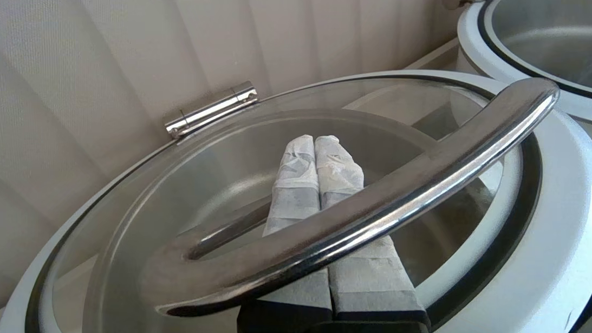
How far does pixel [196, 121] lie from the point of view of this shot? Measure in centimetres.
39.6 cm
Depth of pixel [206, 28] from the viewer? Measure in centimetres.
38.5 cm
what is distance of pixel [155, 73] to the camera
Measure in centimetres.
38.1 cm
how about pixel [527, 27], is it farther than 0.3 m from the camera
yep
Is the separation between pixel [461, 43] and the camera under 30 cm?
nope
